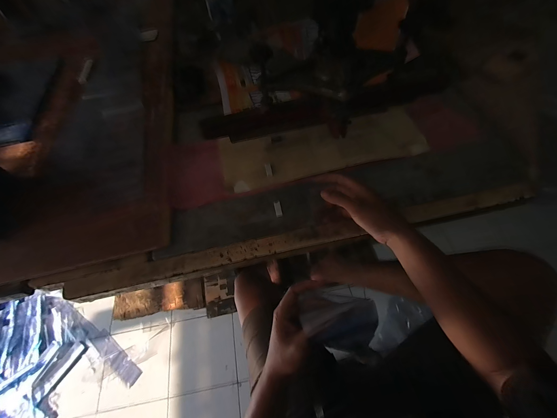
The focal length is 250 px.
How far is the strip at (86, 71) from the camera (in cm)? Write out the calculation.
Endpoints: (90, 59), (80, 84)
Actual size ≈ 8.2 cm
Apparent size = √((90 - 80)² + (84 - 59)²) = 27 px
Distance from the camera = focal length · actual size / apparent size = 250 · 8.2 / 27 = 75.9 cm
